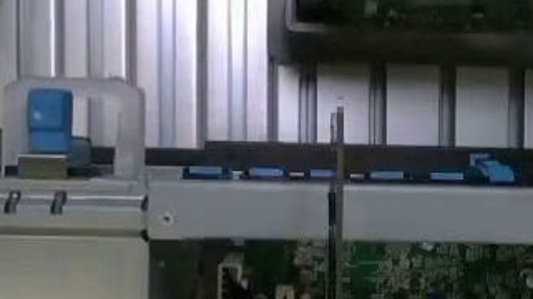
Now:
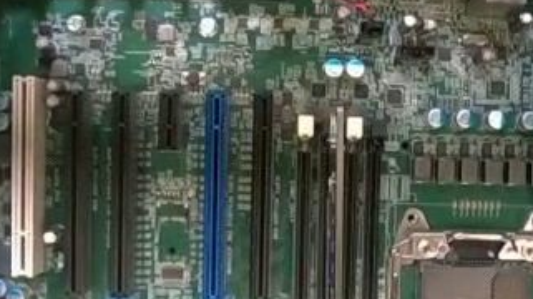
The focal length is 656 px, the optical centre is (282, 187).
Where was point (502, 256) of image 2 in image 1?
out of view
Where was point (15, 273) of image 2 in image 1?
out of view
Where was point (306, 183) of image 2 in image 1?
out of view
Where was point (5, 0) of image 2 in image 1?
hidden
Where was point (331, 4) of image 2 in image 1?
hidden
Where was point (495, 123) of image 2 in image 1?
out of view
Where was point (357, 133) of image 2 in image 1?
out of view
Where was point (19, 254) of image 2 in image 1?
out of view
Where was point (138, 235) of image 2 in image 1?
out of view
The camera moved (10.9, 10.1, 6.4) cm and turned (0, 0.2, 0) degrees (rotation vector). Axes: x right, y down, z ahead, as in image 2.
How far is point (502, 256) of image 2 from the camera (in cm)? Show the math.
Same point in image 1: out of view, so can't triangulate
Estimated depth ≈ 29.2 cm
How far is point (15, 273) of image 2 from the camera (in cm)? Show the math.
Same point in image 1: out of view, so can't triangulate
Estimated depth ≈ 27.8 cm
